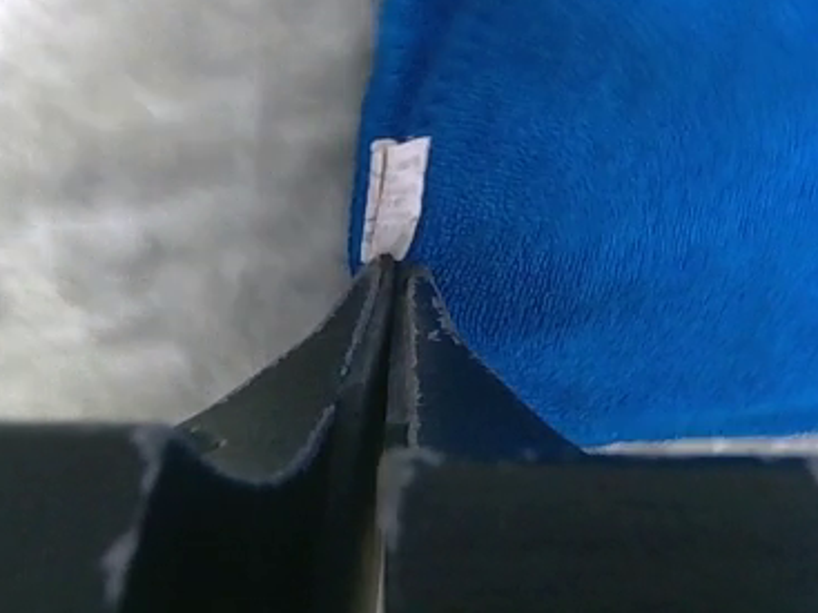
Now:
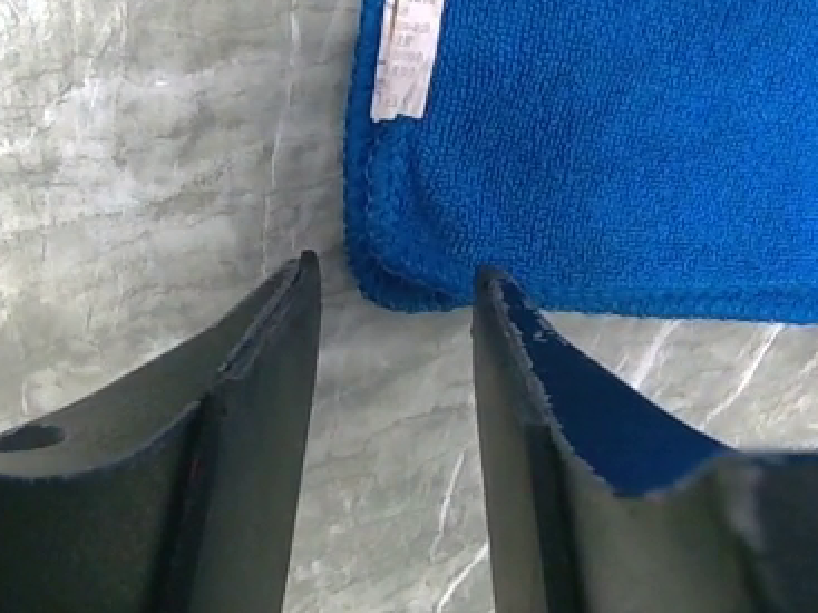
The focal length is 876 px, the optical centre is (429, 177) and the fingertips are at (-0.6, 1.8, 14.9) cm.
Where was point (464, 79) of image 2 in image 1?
[448, 235]
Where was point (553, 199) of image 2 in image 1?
[530, 340]
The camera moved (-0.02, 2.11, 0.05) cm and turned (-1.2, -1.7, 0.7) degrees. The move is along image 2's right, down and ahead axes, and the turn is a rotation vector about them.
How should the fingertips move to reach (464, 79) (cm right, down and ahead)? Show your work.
Match in image 1: (448, 235)
Lens distortion: small
With the camera's turn undone = (448, 235) rotated by (1.2, 1.7, -0.7) degrees = (475, 216)
Parallax in y = 216 - 79 = 137 px
Pixels from centre = 216 - 177 = 39 px
Depth = (focal length × move down - pixels from centre × move ahead) / parallax = (876 × 2.11 - 39 × 0.05) / 137 = (1848.36 - 1.95) / 137 = 1846.41 / 137 = 13.5 cm
Right of the camera = (x - centre x) × depth / focal length = (464 - 429) × 13.5 / 876 = 0.5 cm
Down from the camera = (y - centre y) × depth / focal length = (79 - 177) × 13.5 / 876 = -1.5 cm
From the fingertips = (right, down, depth) - fingertips = (0.5, -1.5, 13.5) - (-0.6, 1.8, 14.9) = (1.1, -3.3, -1.4) cm
If I closed now, would that point be between the fingertips? no
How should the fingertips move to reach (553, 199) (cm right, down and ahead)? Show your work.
Match in image 1: (530, 340)
Lens distortion: small
With the camera's turn undone = (530, 340) rotated by (1.2, 1.7, -0.7) degrees = (558, 320)
Parallax in y = 320 - 199 = 121 px
Pixels from centre = 320 - 177 = 143 px
Depth = (focal length × move down - pixels from centre × move ahead) / parallax = (876 × 2.11 - 143 × 0.05) / 121 = (1848.36 - 7.15) / 121 = 1841.21 / 121 = 15.2 cm
Right of the camera = (x - centre x) × depth / focal length = (553 - 429) × 15.2 / 876 = 2.2 cm
Down from the camera = (y - centre y) × depth / focal length = (199 - 177) × 15.2 / 876 = 0.4 cm
From the fingertips = (right, down, depth) - fingertips = (2.2, 0.4, 15.2) - (-0.6, 1.8, 14.9) = (2.8, -1.4, 0.3) cm
If I closed now, would that point be between the fingertips? maybe
